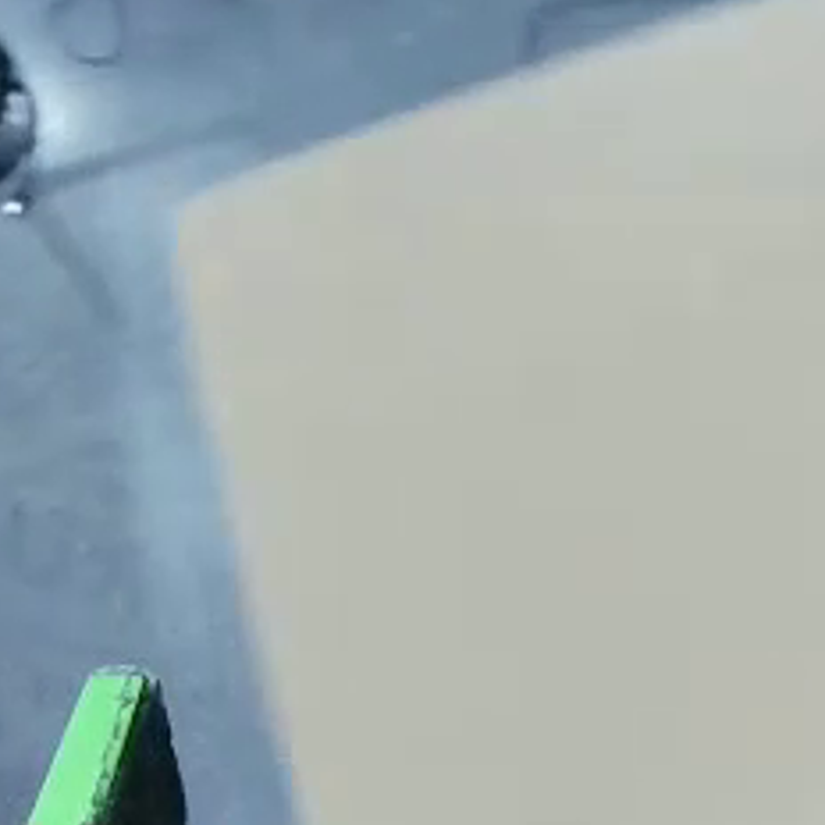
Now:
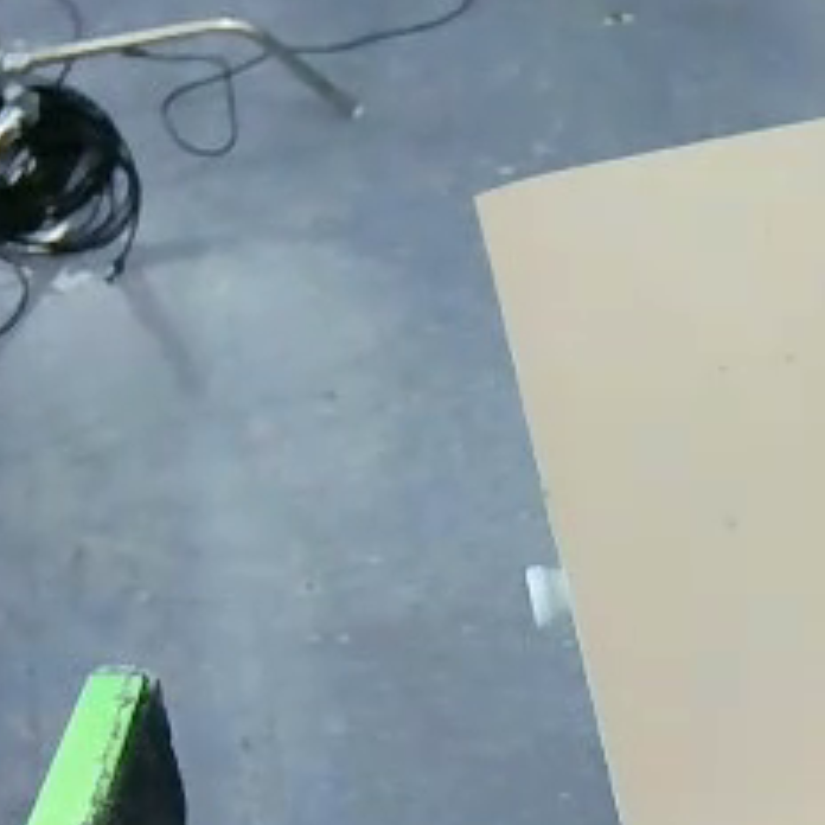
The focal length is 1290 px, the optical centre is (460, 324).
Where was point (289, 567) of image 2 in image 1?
[221, 496]
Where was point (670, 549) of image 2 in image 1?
[382, 654]
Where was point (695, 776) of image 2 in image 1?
out of view
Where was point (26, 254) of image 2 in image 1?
out of view
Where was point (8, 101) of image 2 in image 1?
out of view
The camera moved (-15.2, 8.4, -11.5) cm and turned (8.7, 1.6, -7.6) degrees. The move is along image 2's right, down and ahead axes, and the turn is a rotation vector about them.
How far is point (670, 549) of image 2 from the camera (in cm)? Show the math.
Match in image 1: (382, 654)
Lens distortion: small
With the camera's turn undone = (382, 654) rotated by (-8.7, -1.6, 7.6) degrees = (282, 857)
Disparity in x = 282 - 670 = -388 px
Pixels from centre = 282 - 460 = -178 px
Depth = (focal length * move right - pixels from centre * move ahead) / disparity = (1290 * (-15.2) - (-178) * (-11.5)) / (-388) = (-19608 - 2047) / (-388) = -21655 / (-388) = 55.8 cm
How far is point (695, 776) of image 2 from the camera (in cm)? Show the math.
Match in image 1: out of view, so can't triangulate
Depth by eye ~ 48.9 cm
